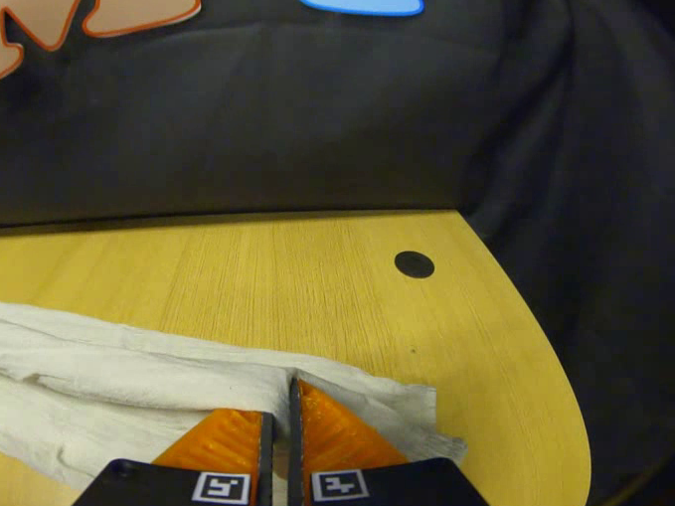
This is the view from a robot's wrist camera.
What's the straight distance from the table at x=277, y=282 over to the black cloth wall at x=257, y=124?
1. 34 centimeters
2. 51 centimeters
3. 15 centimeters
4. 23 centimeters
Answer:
4. 23 centimeters
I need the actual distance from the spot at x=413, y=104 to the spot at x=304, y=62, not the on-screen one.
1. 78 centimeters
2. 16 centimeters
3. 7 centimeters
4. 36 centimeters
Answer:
2. 16 centimeters
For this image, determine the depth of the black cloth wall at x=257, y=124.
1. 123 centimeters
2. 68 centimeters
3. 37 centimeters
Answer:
3. 37 centimeters
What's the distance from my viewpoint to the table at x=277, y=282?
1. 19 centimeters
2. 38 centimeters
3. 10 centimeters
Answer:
2. 38 centimeters
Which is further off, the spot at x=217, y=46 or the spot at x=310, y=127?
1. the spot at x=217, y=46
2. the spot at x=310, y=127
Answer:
2. the spot at x=310, y=127
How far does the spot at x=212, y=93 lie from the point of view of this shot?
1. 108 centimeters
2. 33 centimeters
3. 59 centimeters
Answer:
2. 33 centimeters
